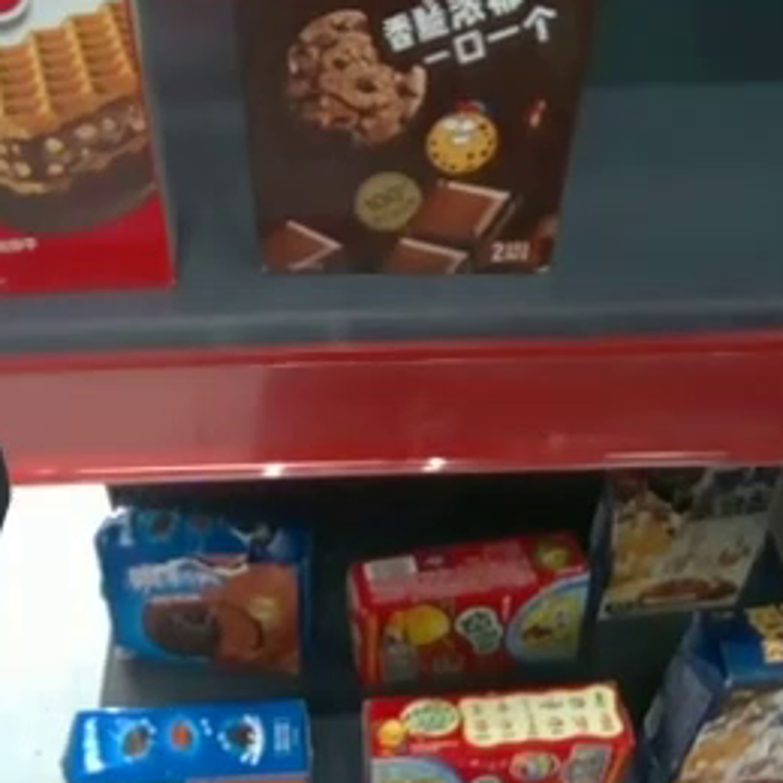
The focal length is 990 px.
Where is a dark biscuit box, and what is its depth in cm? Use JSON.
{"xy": [414, 79], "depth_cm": 23.5}
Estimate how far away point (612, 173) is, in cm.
31.7
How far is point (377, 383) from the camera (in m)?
0.275
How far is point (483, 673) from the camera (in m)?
0.634
